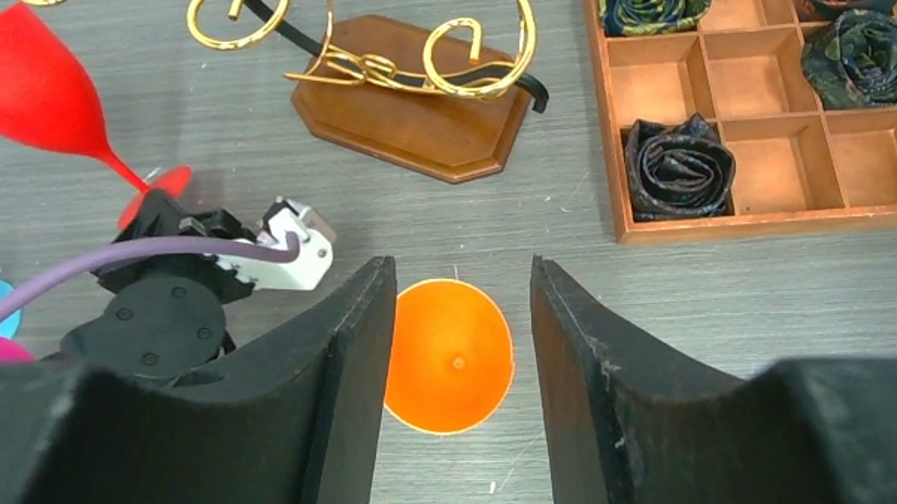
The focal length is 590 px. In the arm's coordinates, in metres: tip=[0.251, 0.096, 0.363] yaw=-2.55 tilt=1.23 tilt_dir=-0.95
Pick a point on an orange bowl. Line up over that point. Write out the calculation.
Orange bowl: pixel (452, 351)
Where the gripper would land: (497, 352)
Gap right in the image ≈ -0.035 m
Gap up in the image ≈ 0.009 m
Image right, in the arm's axes = (cos(yaw), sin(yaw)) = (cos(-2.55), sin(-2.55)) = (-0.830, -0.558)
Image up, in the arm's axes = (-sin(yaw), cos(yaw)) = (0.558, -0.830)
Move = gap right * image right + gap up * image up = -0.035 * (-0.830, -0.558) + 0.009 * (0.558, -0.830) = (0.034, 0.012) m
New position = tip + move = (0.251, 0.096) + (0.034, 0.012) = (0.285, 0.108) m
Distance to move = sqrt(0.034^2 + 0.012^2) = 0.036 m
Lined up to begin with (within 0.02 m)? 0.036 >= 0.02, so no
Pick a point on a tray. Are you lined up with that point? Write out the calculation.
Tray: pixel (817, 170)
Where the gripper would land: (497, 352)
Gap right in the image ≈ 0.265 m
Gap up in the image ≈ 0.154 m
Image right, in the arm's axes = (cos(yaw), sin(yaw)) = (cos(-2.55), sin(-2.55)) = (-0.830, -0.558)
Image up, in the arm's axes = (-sin(yaw), cos(yaw)) = (0.558, -0.830)
Move = gap right * image right + gap up * image up = 0.265 * (-0.830, -0.558) + 0.154 * (0.558, -0.830) = (-0.134, -0.276) m
New position = tip + move = (0.251, 0.096) + (-0.134, -0.276) = (0.117, -0.180) m
Distance to move = sqrt((-0.134)^2 + (-0.276)^2) = 0.307 m
Lined up (within 0.02 m)? 0.307 >= 0.02, so no
